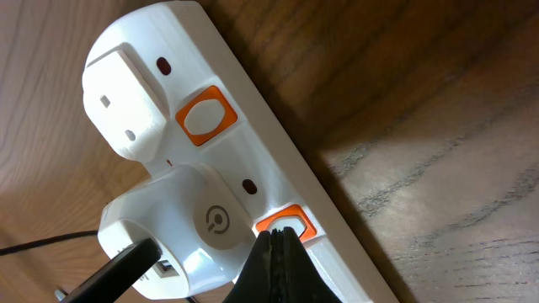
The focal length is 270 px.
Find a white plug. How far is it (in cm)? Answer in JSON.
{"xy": [122, 105], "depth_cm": 11.4}
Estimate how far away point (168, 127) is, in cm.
11.0
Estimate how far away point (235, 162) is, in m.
0.105
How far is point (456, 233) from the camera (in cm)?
10.0
